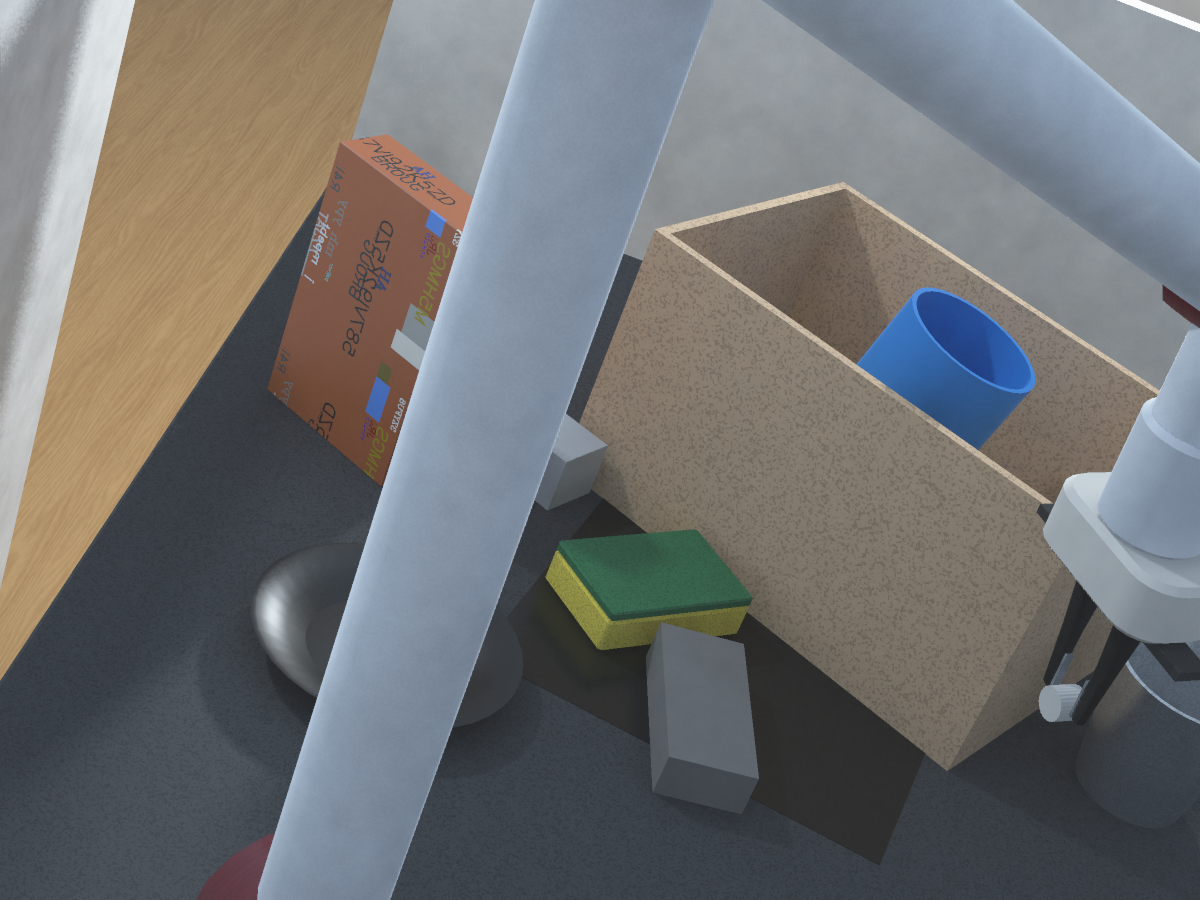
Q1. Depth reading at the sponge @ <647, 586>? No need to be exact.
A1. 1170 millimeters

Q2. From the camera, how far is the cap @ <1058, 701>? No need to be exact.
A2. 1035 millimeters

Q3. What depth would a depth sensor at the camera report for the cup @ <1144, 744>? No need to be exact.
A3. 1153 millimeters

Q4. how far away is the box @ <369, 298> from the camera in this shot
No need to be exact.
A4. 1185 millimeters

